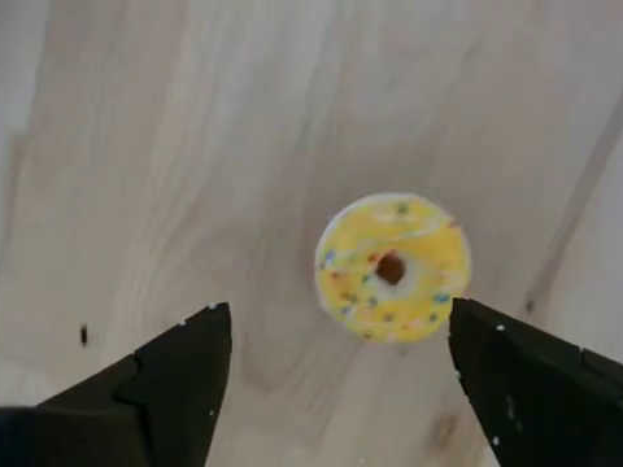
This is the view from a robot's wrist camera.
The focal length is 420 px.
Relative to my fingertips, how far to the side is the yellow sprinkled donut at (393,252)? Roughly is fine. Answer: right 0.02 m
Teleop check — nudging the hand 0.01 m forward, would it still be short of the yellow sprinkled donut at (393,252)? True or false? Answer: true
